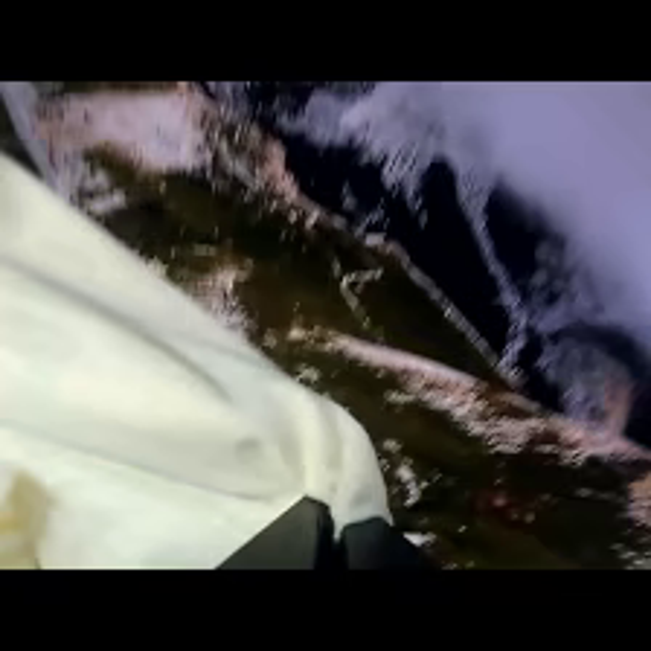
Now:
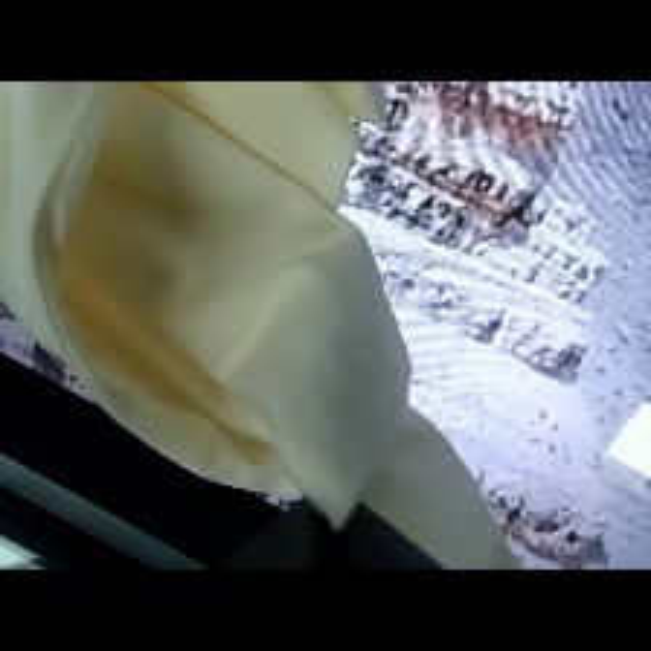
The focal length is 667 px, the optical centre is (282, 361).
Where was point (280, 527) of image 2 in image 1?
on the gripper
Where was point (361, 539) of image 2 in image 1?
on the gripper
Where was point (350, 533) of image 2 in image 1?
on the gripper
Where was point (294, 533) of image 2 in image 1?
on the gripper
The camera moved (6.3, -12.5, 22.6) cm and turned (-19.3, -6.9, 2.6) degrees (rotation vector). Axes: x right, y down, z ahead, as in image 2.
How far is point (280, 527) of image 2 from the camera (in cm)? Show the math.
In image 1: it moves with the camera, so can't triangulate
Estimated depth ≈ 13.3 cm
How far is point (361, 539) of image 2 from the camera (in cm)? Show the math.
In image 1: it moves with the camera, so can't triangulate
Estimated depth ≈ 12.7 cm
